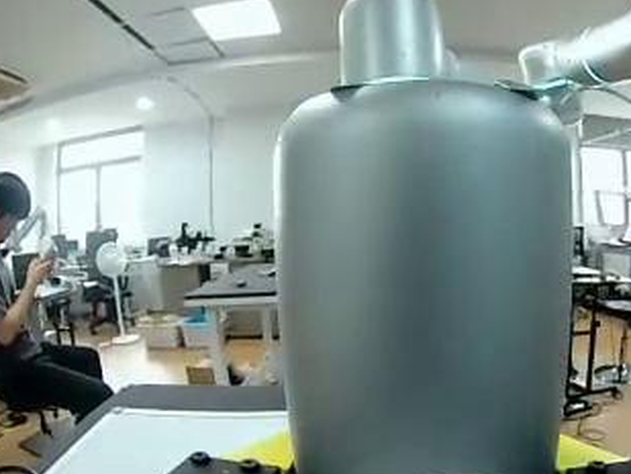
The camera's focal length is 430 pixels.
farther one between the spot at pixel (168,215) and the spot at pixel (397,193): the spot at pixel (168,215)
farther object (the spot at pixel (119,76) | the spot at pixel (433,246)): the spot at pixel (119,76)
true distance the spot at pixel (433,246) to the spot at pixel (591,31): 65.7 cm
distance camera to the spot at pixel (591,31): 49.9 cm
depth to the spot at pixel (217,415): 59.5 cm
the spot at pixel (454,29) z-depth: 320.5 cm
